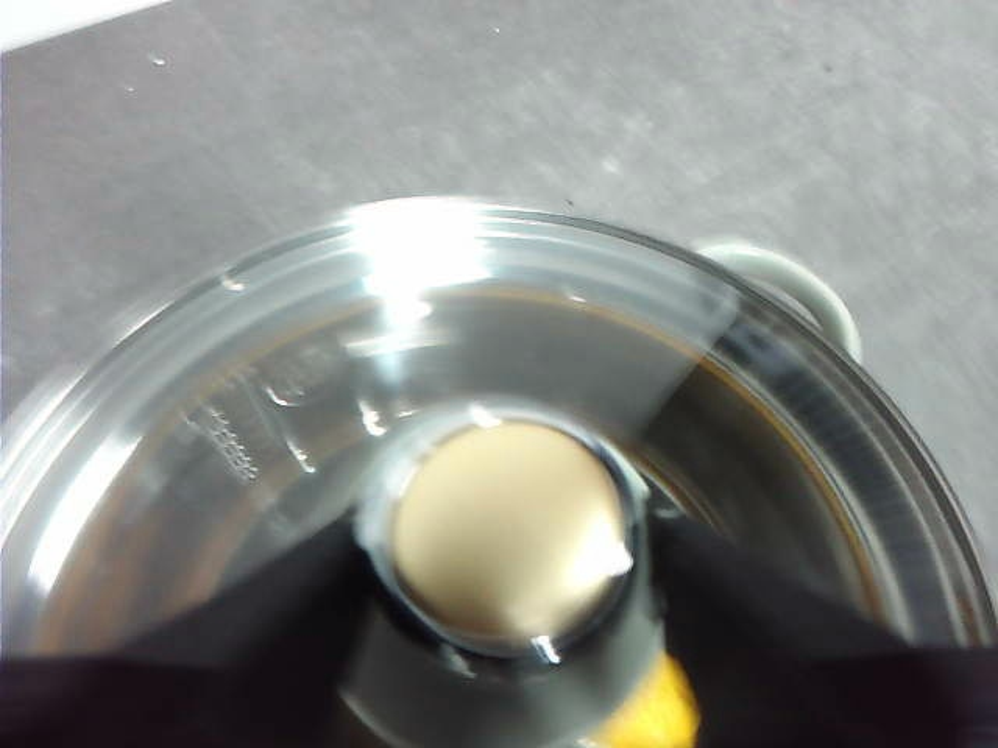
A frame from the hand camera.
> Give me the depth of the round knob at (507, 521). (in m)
The depth is 0.118 meters.
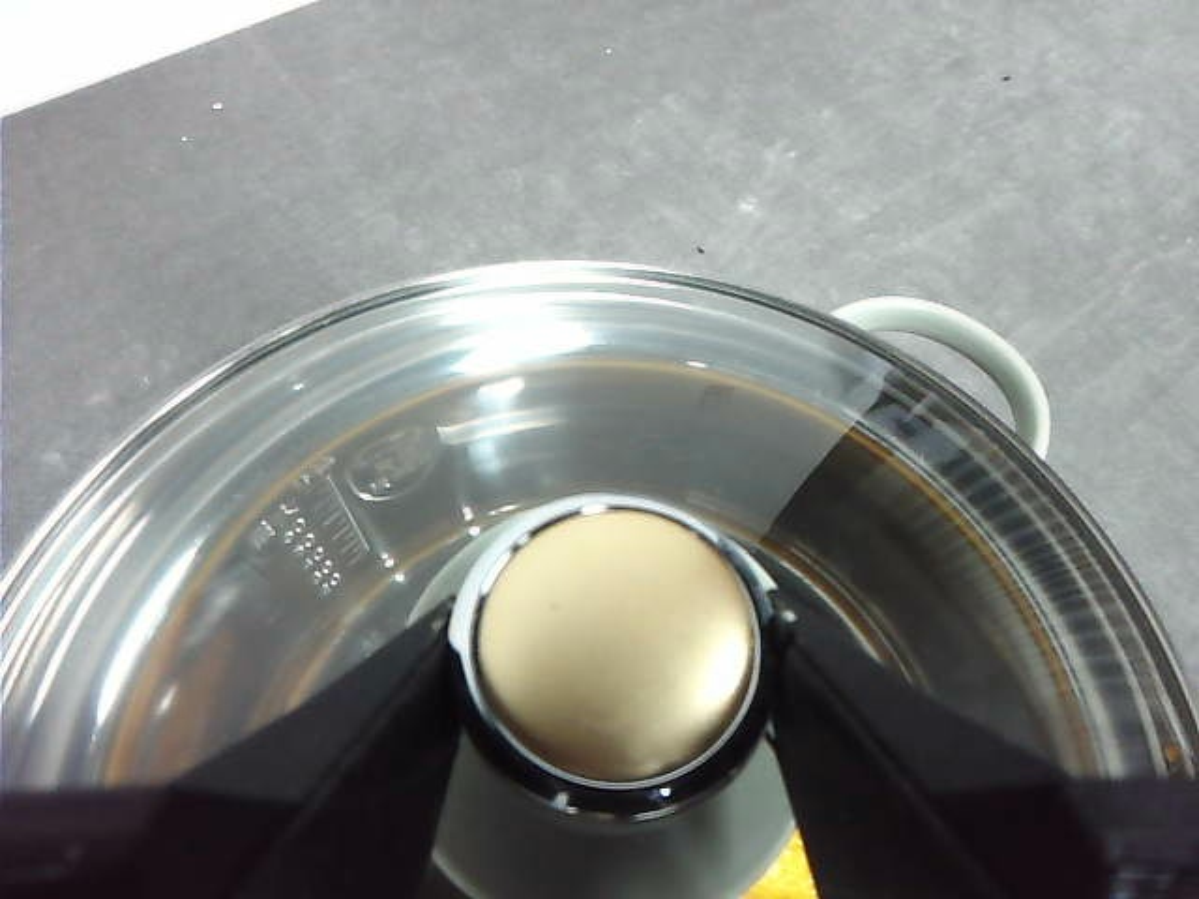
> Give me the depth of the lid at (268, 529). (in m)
The depth is 0.202 meters.
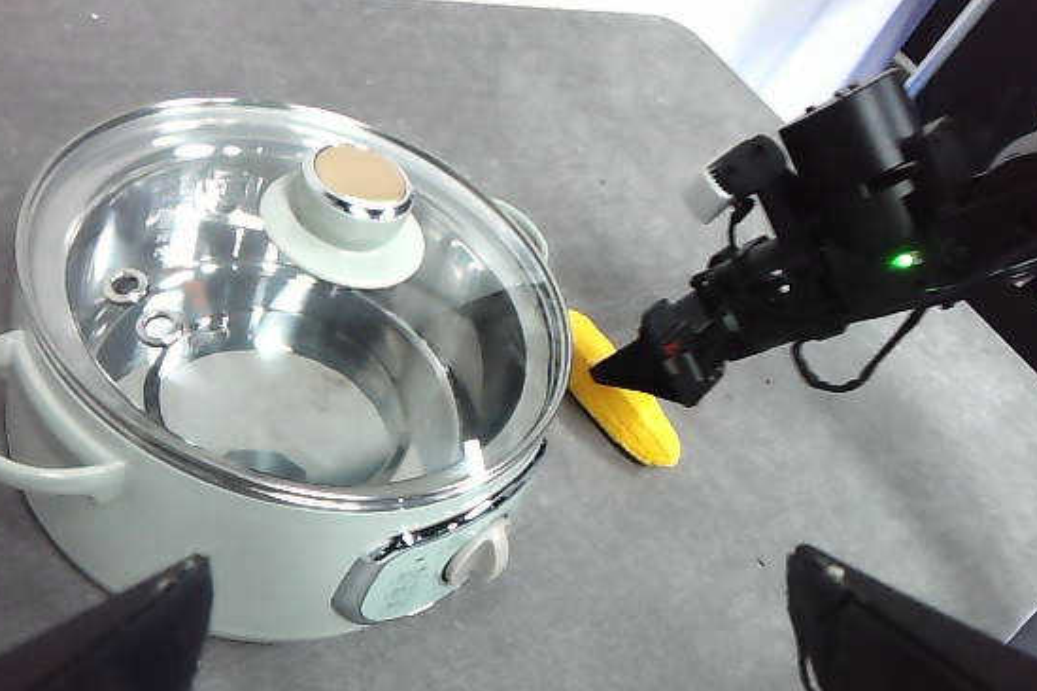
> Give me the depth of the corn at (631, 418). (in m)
The depth is 0.567 meters.
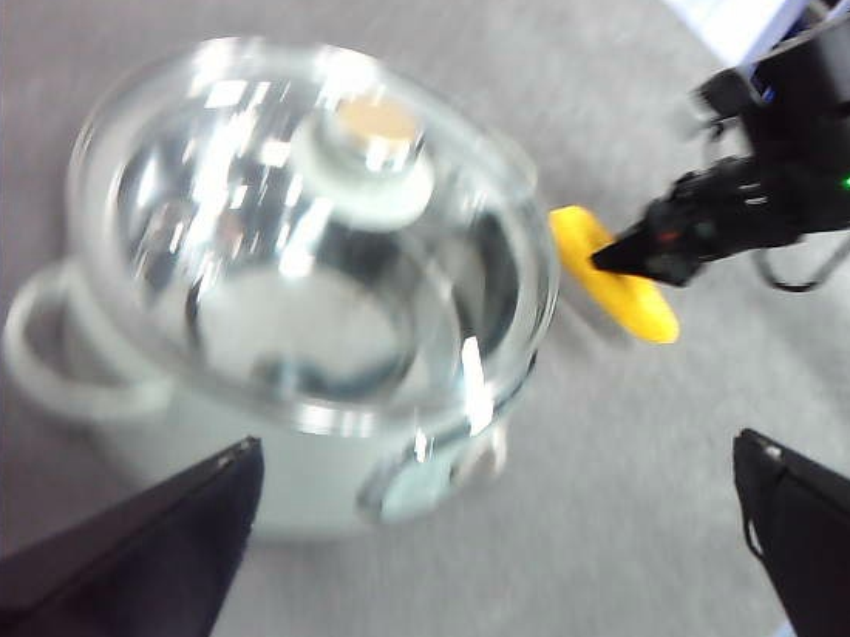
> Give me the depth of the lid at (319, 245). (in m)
The depth is 0.454 meters.
